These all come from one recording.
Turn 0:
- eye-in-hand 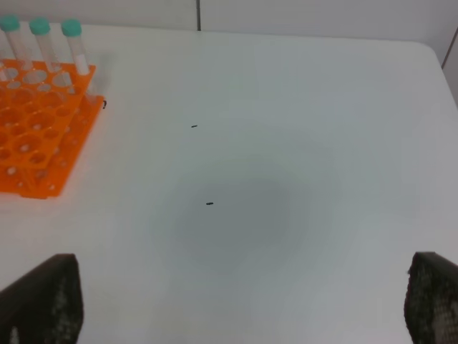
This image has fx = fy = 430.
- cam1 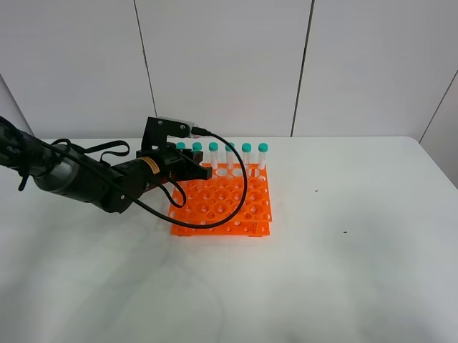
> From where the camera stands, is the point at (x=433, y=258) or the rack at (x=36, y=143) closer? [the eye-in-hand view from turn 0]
The point at (x=433, y=258)
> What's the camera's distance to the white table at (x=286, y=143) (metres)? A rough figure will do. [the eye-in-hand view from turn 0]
About 0.54 m
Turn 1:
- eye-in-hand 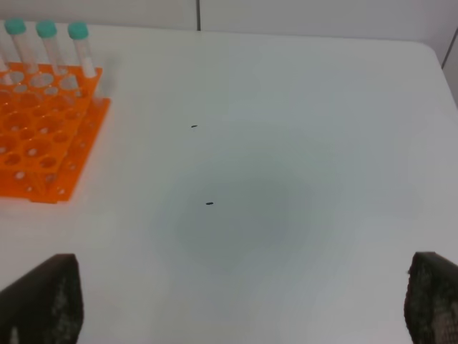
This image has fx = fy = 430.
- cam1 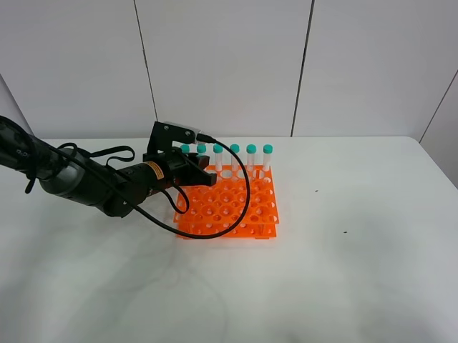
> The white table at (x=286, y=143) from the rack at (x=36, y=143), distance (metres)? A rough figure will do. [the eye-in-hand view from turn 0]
About 0.29 m
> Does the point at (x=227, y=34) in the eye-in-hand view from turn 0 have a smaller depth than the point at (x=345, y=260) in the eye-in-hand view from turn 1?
Nope
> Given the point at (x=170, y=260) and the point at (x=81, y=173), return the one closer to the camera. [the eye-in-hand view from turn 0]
The point at (x=170, y=260)
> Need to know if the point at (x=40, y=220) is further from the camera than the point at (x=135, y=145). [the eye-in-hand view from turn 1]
Nope
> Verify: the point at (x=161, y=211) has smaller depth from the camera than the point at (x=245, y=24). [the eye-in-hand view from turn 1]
Yep
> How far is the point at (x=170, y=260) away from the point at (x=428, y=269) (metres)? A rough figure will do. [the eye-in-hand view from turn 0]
About 0.34 m
